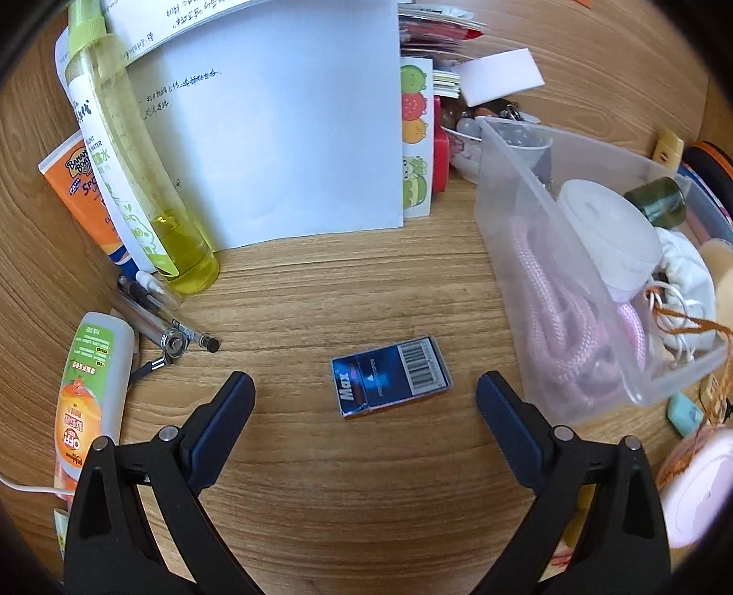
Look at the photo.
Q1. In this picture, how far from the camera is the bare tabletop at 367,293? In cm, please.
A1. 15 centimetres

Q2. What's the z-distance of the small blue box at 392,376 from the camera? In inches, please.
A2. 5 inches

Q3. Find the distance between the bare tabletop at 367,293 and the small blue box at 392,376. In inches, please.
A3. 2 inches

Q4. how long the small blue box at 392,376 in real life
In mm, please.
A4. 48 millimetres

